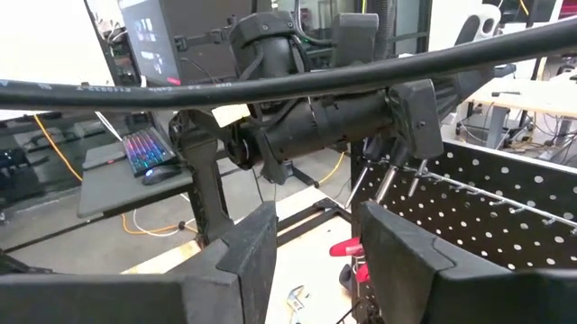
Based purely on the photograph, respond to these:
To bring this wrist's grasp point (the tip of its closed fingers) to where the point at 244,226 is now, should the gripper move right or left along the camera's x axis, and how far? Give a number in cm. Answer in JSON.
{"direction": "left", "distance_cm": 2.4}

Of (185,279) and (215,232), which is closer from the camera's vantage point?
(185,279)

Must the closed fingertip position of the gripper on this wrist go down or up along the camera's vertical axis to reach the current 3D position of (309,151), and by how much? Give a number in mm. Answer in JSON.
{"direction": "up", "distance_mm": 29}

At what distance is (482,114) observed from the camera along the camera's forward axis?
10.752ft

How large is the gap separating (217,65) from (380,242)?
1396mm

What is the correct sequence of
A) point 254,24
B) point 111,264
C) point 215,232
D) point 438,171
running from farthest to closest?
point 111,264 > point 215,232 > point 438,171 > point 254,24

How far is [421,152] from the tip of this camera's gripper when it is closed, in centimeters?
13.2

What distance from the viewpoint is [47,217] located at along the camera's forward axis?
258.8 cm

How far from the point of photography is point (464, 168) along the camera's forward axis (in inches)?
11.88

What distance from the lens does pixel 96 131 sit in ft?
11.26

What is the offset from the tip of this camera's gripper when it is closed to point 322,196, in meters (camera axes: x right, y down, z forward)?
(0.084, 0.098, 0.879)

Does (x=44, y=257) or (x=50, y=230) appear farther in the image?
(x=50, y=230)

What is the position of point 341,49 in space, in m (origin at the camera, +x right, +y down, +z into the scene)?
(0.041, -0.100, 0.256)

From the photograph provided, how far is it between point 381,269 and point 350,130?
192 mm

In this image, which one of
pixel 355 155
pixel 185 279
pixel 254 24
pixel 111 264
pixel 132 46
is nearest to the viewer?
pixel 185 279

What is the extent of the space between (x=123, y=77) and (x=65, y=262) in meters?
1.52

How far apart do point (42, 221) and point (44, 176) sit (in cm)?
84.2

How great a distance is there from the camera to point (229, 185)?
9.266 ft

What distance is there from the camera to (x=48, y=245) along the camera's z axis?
7.183 feet

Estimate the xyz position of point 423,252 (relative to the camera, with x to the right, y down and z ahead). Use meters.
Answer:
(0.029, 0.021, 0.066)

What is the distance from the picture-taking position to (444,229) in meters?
0.34

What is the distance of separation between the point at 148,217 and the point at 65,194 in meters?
1.25

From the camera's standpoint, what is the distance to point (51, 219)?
254.8 centimetres

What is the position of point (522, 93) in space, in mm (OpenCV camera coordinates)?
(1631, -495, 2068)

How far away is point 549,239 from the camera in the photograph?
25.8cm

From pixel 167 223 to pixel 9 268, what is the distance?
1.86 metres
